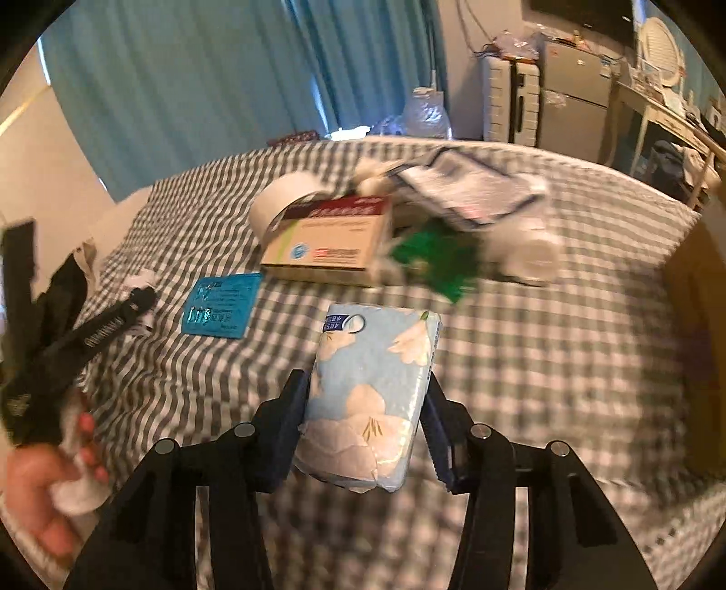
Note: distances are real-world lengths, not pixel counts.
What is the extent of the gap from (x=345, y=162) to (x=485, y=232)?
0.801 ft

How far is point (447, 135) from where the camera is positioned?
1237 millimetres

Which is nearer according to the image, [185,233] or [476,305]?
[476,305]

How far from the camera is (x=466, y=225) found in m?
0.169

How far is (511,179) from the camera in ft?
0.625

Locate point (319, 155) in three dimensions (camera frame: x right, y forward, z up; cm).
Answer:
(-6.1, 34.9, 20.7)

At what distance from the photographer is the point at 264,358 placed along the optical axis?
8.26 inches

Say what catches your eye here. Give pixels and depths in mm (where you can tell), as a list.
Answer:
- clear cup (531, 254)
- cardboard medicine box (331, 235): 223 mm
- blue-edged white pouch (471, 186): 207 mm
- green wrapper (436, 259): 202 mm
- light blue tissue pack (372, 390): 98 mm
- white tape roll (281, 199): 211 mm

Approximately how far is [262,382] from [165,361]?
131 mm

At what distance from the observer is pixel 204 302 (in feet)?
0.859

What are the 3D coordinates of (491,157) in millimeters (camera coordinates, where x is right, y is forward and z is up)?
(153, 275, 174)

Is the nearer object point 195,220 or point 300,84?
point 195,220

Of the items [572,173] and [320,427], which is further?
[572,173]

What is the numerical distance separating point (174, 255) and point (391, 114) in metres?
1.900

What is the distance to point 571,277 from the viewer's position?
191 mm

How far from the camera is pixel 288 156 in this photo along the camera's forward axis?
36.5 cm

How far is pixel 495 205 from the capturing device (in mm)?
177

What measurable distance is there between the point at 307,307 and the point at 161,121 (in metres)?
1.090
